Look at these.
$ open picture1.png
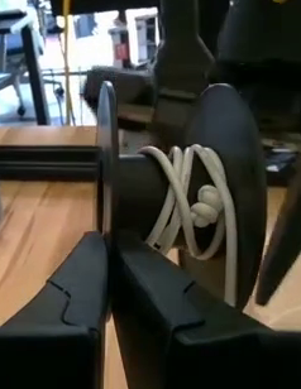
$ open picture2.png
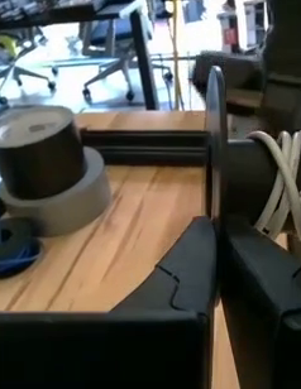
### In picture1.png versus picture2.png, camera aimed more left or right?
right

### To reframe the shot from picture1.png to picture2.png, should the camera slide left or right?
left

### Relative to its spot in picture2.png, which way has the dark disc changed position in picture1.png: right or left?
left

